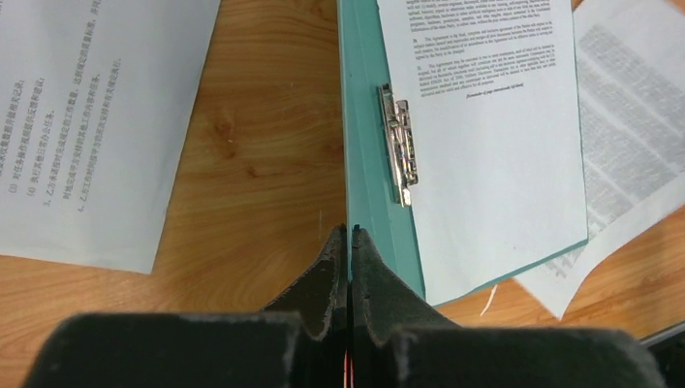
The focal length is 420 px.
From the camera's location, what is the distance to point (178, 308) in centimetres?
29.2

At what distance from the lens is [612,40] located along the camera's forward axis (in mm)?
415

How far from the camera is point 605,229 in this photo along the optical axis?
45.4 cm

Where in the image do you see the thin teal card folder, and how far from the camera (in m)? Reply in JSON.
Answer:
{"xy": [363, 95], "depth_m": 0.316}

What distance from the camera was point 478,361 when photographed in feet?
0.104

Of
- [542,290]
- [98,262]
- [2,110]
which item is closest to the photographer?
[2,110]

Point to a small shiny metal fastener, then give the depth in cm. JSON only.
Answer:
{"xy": [398, 144], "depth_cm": 32.7}

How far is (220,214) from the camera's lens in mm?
295

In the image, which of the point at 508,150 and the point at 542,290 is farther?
the point at 542,290

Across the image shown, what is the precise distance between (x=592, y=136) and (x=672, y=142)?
0.073 m

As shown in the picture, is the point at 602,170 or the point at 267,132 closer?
the point at 267,132

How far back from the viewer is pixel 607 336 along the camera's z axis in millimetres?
33

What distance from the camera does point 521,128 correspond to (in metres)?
0.389

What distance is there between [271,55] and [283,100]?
0.032 m

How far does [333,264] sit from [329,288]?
1.5cm

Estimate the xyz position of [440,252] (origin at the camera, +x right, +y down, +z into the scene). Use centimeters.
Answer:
(8.6, 5.2, 36.8)

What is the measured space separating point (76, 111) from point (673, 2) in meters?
0.602

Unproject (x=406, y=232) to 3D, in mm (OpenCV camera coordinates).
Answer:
(53, 32, 348)

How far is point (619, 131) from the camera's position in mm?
425
